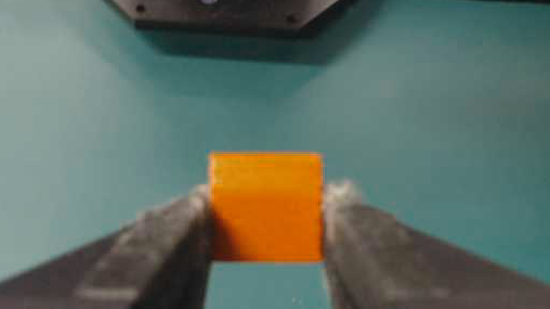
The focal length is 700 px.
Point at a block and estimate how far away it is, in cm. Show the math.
Location: (265, 205)
Endpoints: (265, 153), (265, 261)
Apparent size = 261 - 153 = 108 px
Physical size ≈ 2.4 cm
Distance from the camera = focal length * physical size / apparent size = 700 * 2.4 / 108 = 15.6 cm
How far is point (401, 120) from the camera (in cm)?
35.0
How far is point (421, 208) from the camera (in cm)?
32.8
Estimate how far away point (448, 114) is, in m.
0.354
